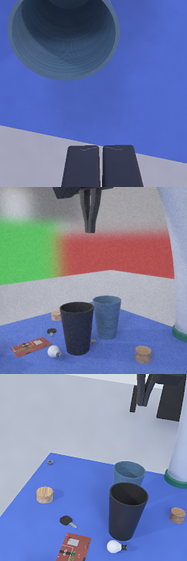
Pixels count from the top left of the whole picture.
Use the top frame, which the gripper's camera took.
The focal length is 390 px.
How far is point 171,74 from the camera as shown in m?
0.411

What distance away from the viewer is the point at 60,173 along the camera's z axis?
1.546 meters

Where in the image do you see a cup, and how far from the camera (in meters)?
(64,21), 0.344 meters

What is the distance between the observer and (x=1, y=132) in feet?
4.633

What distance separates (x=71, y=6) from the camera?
359 millimetres

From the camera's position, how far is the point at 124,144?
1.539 ft

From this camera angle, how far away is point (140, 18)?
373 millimetres
